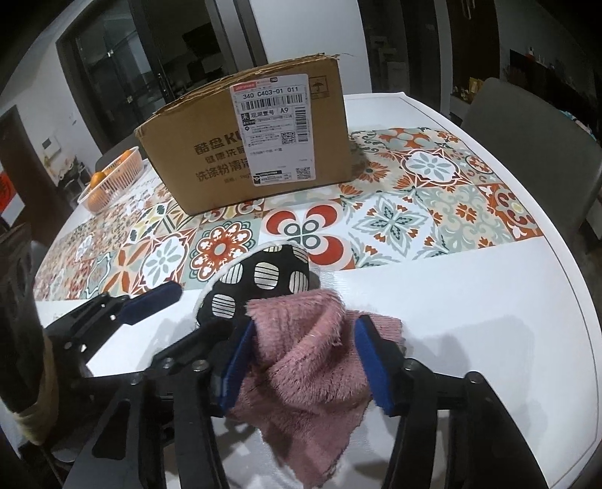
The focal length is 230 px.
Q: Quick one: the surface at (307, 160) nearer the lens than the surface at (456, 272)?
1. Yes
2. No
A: 2. No
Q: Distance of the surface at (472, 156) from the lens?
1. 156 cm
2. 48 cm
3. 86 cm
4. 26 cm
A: 4. 26 cm
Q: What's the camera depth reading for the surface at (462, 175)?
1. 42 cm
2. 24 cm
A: 2. 24 cm
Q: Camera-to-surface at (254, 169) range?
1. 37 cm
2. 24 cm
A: 2. 24 cm
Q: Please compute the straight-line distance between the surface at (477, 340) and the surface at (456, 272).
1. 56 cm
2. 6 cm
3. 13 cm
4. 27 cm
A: 2. 6 cm
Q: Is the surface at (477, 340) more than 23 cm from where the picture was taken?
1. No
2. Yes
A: 1. No
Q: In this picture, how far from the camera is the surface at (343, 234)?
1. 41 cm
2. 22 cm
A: 2. 22 cm
